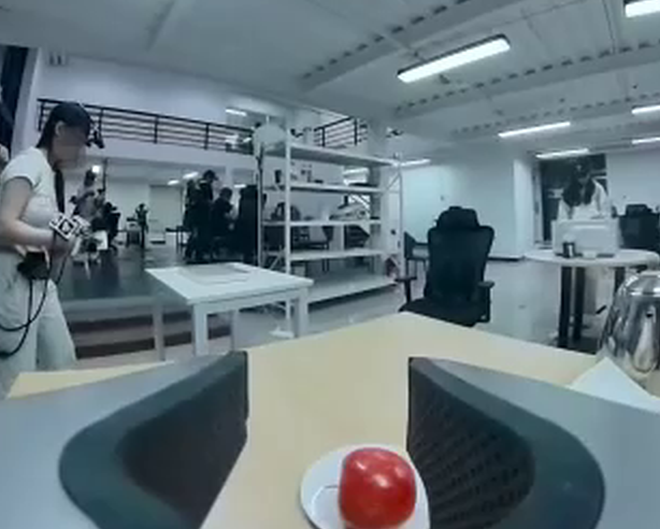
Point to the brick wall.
No brick wall in view.
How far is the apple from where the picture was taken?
Roughly 0.25 m.
